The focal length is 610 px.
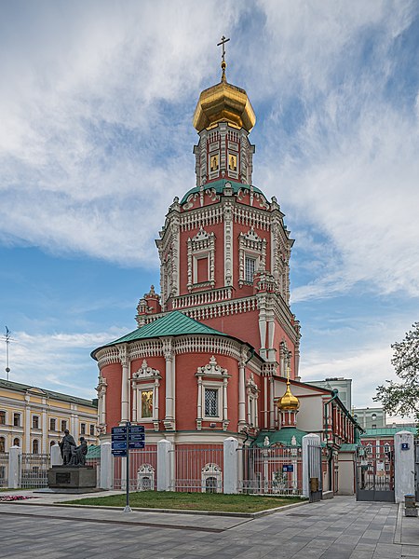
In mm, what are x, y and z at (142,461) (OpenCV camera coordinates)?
(-3075, 8408, 28000)

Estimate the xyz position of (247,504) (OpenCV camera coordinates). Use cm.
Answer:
(116, 690, 1859)

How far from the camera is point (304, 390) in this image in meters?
36.4

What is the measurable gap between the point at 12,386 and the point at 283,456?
34968 millimetres

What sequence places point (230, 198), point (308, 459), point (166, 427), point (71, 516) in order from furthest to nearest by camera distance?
point (230, 198) → point (166, 427) → point (308, 459) → point (71, 516)

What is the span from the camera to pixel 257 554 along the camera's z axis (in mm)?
10766

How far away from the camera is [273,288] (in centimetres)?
3606

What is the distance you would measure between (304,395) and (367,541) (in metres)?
24.2

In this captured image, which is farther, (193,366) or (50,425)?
(50,425)

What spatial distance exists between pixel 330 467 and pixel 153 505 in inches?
748

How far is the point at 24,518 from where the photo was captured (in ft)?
53.4

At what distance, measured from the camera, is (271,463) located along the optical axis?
1104 inches

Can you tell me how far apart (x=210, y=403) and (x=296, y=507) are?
32.3 feet

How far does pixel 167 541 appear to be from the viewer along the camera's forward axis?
1203 cm

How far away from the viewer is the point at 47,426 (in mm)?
57438

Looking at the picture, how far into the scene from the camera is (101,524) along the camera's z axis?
582 inches

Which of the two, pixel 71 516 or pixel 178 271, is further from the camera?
pixel 178 271

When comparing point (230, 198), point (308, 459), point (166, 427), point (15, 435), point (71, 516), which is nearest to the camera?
point (71, 516)

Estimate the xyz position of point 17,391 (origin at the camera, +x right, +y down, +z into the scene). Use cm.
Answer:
(-1700, 992, 5359)

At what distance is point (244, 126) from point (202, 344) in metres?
20.1

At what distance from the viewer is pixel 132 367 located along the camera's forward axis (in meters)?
30.5

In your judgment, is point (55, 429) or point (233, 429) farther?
point (55, 429)

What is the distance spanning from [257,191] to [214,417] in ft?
55.3
